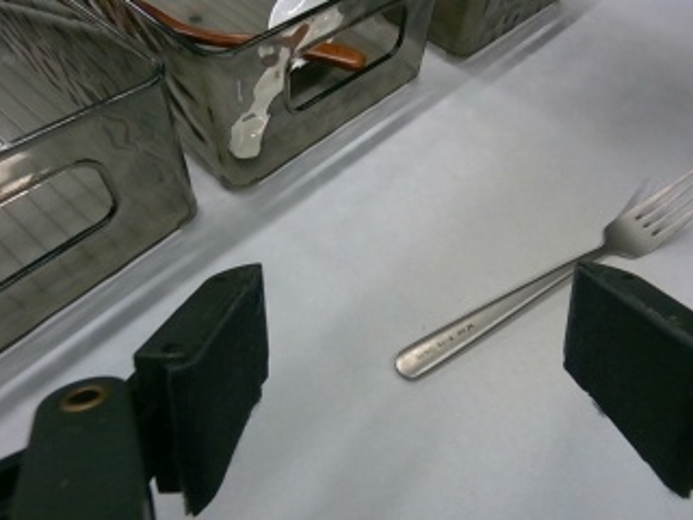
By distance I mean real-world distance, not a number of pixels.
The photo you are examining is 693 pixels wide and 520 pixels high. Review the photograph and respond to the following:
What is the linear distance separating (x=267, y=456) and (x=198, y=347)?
11.5 centimetres

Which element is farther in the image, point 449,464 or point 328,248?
point 328,248

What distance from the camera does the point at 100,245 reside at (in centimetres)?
18.8

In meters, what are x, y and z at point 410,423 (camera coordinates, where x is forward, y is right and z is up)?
(0.180, 0.025, -0.063)

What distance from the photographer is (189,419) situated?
69mm

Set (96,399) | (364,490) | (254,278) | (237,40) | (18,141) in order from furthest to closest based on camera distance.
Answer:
(237,40) > (364,490) > (18,141) > (254,278) > (96,399)

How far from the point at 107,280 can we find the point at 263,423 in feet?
0.298

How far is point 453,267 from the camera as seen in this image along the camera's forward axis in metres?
0.220

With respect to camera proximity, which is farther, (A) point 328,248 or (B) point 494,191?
(B) point 494,191

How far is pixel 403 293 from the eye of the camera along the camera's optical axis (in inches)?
8.31

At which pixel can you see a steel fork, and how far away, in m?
(540, 297), 0.214 m

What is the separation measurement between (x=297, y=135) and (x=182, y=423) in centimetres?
18.7

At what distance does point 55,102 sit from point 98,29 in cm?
9.6

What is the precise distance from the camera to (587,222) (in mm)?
242

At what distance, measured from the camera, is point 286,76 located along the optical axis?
0.664 ft

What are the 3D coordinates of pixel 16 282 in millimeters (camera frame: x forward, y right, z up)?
(168, -112, -8)

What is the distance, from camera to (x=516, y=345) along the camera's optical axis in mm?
200

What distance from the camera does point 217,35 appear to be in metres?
0.274
